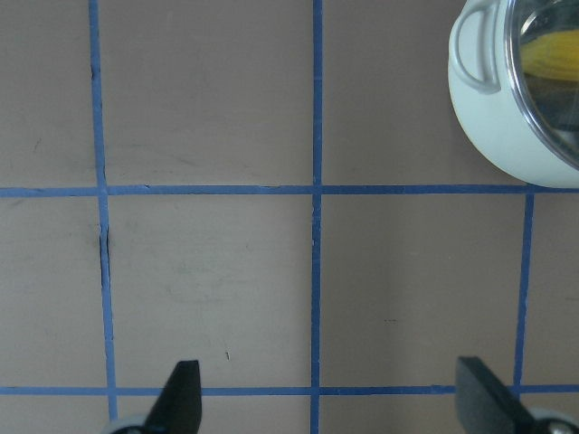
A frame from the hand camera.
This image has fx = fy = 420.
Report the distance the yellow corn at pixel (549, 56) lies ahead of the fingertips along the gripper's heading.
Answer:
228 mm
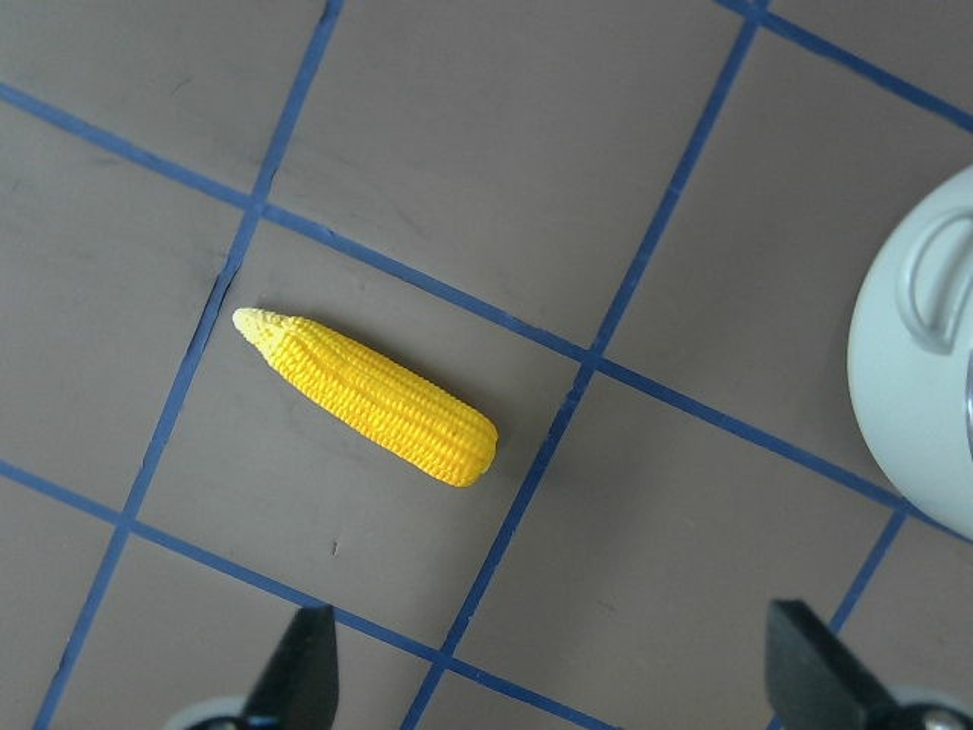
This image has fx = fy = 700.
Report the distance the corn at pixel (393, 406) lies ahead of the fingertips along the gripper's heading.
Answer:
268 mm
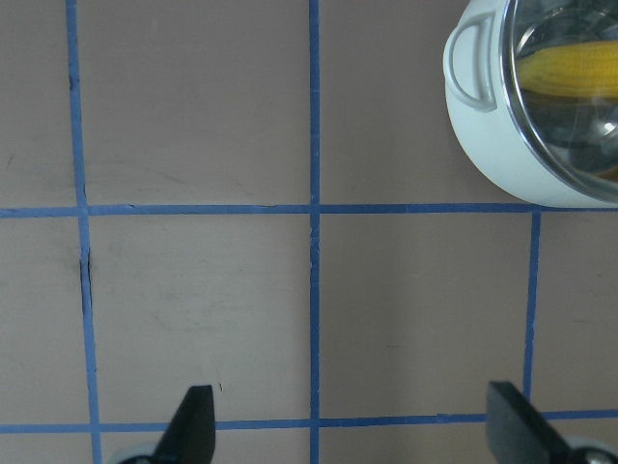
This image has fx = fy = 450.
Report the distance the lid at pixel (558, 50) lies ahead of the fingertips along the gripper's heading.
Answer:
244 mm
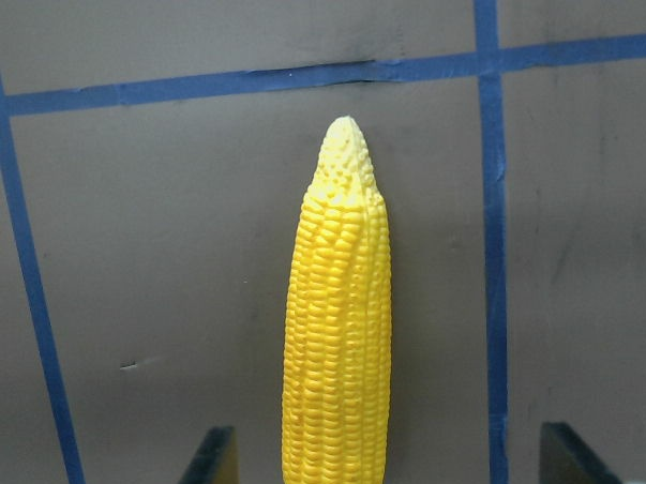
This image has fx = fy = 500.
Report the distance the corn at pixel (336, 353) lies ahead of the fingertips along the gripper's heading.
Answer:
49 mm
